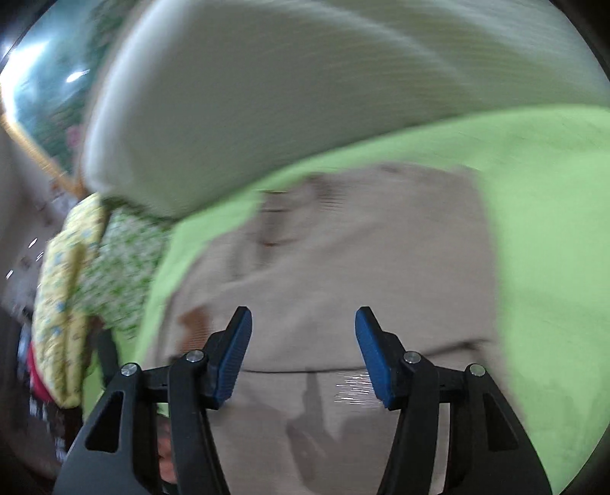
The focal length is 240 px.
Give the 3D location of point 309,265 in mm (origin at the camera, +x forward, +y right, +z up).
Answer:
(235, 5, -11)

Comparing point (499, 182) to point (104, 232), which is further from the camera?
point (104, 232)

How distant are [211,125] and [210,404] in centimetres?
29.3

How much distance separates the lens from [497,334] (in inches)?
4.72

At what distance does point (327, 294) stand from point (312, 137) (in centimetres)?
17.5

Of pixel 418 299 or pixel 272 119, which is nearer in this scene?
pixel 418 299

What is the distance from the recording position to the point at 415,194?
0.198 meters

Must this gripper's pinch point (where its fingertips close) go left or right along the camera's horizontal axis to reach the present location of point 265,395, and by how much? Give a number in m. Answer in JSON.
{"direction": "left", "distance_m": 0.040}

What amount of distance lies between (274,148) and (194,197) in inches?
7.82

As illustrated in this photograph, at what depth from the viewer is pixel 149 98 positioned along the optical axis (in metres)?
0.207

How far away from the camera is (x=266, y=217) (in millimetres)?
298

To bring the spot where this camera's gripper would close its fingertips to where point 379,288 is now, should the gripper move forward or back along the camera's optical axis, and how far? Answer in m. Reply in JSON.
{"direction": "forward", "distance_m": 0.061}

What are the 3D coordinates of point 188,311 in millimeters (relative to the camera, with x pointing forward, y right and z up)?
(324, -178, -87)

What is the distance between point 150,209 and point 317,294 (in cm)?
45.3

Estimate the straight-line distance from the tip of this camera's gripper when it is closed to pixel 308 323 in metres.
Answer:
0.087

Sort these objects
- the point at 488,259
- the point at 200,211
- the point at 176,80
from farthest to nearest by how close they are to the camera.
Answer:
1. the point at 200,211
2. the point at 176,80
3. the point at 488,259

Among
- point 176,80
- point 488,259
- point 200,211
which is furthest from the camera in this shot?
point 200,211

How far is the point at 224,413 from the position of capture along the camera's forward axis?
0.722 ft

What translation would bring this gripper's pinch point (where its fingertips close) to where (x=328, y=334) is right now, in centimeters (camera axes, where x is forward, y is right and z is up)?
(7.0, 2.0, -3.4)

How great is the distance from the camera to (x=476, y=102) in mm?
164

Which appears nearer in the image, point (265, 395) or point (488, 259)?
point (488, 259)

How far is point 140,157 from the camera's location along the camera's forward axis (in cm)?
30.3

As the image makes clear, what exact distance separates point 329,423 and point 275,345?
0.308 feet

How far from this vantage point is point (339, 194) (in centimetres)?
24.6

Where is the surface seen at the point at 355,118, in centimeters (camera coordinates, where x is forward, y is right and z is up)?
(21.9, 5.4, 14.6)

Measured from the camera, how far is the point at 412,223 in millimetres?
193

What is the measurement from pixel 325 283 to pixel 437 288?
3.97 inches
